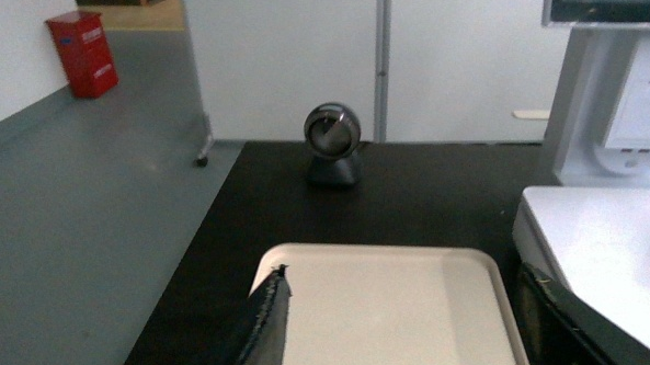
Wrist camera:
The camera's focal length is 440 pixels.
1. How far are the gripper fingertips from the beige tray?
Roughly 414 millimeters
